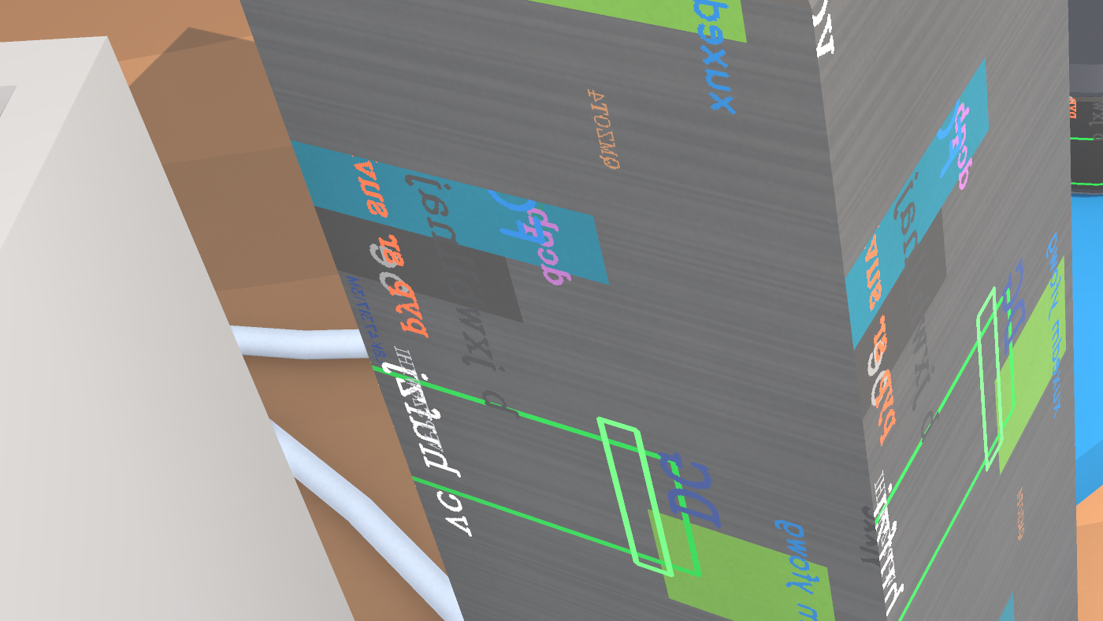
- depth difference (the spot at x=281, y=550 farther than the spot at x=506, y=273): 0.062 metres
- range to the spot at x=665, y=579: 0.283 metres
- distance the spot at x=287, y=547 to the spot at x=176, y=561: 0.041 metres
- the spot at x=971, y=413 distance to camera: 0.271 metres
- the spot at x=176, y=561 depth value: 0.276 metres
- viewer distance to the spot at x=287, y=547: 0.316 metres
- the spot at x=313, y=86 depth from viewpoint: 0.245 metres
